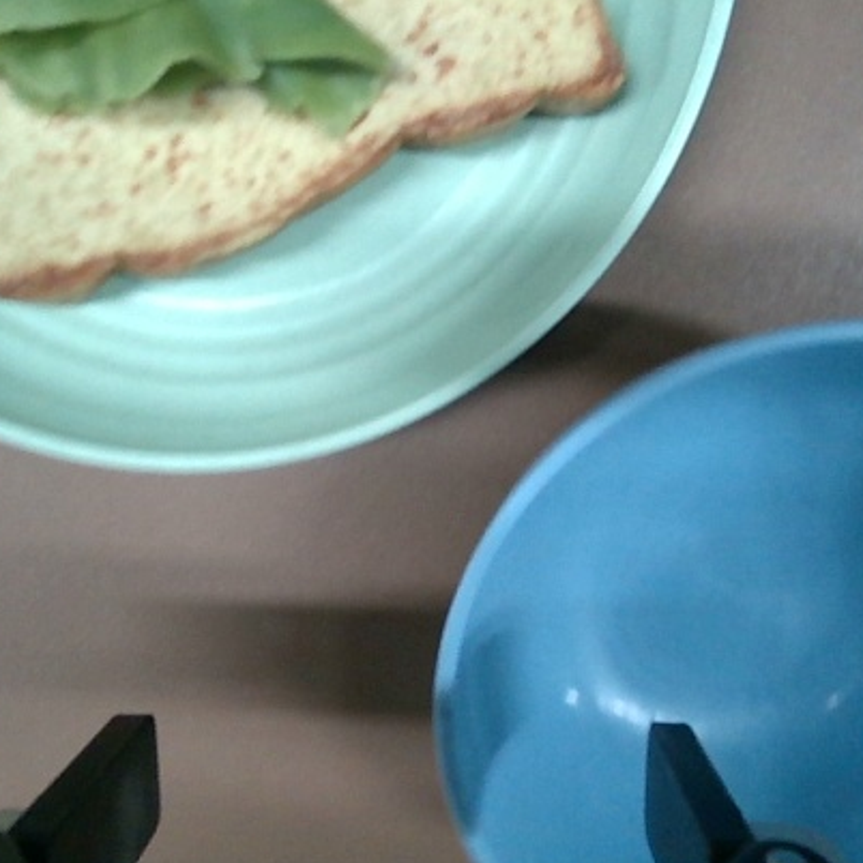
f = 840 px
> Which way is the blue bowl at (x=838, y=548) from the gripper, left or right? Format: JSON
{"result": "right"}
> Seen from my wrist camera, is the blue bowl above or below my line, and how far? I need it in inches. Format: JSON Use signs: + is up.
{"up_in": 1.5}
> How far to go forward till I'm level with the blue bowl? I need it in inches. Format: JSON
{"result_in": 1.0}
